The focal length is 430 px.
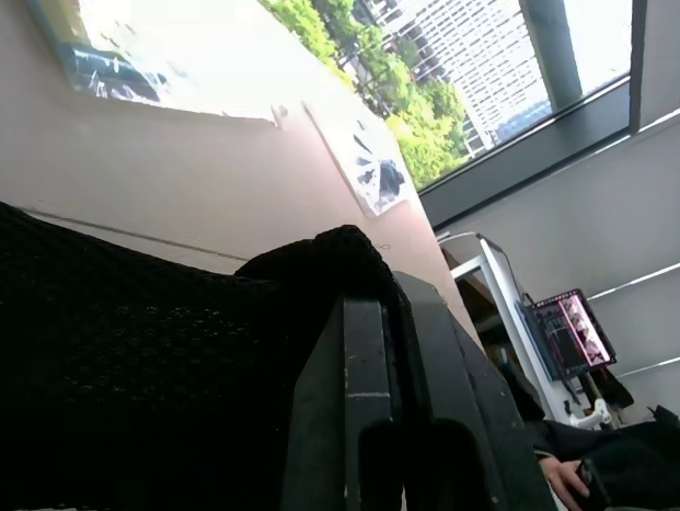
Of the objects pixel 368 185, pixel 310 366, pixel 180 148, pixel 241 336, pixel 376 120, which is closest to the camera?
pixel 310 366

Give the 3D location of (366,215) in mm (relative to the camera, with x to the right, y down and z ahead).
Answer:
(33, -50, 546)

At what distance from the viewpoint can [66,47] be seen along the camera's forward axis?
0.221 m

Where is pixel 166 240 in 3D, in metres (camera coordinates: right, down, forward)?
(-0.095, -0.008, 0.238)

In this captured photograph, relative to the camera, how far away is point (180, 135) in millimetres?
292

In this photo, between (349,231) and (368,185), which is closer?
(349,231)

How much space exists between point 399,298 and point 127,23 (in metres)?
0.298

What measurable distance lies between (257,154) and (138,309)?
0.292 meters

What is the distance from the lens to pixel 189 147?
29.7cm

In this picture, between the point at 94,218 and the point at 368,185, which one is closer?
the point at 94,218

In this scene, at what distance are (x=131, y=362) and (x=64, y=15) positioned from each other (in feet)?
0.715

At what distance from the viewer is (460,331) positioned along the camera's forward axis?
0.245ft

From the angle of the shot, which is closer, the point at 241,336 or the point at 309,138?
the point at 241,336

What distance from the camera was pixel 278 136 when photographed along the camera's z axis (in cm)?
43.0

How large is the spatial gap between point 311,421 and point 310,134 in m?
0.480

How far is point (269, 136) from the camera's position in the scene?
0.412 meters

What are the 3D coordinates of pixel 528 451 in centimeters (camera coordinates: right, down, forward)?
(2.6, 2.7, 5.9)

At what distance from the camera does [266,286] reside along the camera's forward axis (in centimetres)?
10.3

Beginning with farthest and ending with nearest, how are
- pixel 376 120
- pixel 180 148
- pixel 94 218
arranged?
pixel 376 120
pixel 180 148
pixel 94 218

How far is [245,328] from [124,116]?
0.211m

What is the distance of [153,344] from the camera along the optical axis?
101mm

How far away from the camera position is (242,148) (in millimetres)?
358

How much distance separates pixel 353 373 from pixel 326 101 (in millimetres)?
603
